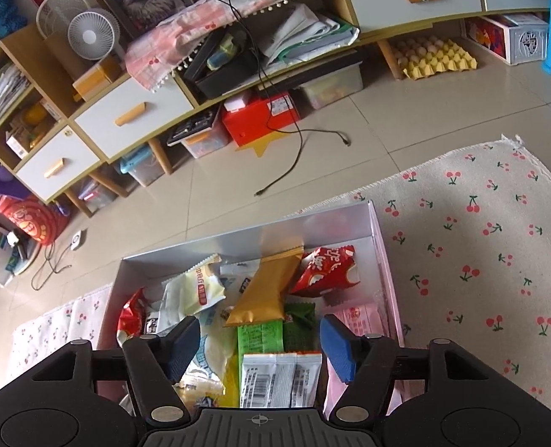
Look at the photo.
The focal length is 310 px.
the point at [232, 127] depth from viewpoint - 95.8 centimetres.
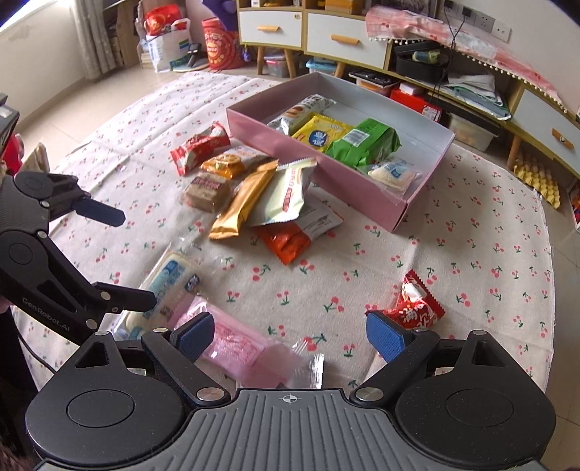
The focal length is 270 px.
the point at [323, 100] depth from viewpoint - 34.6 centimetres.
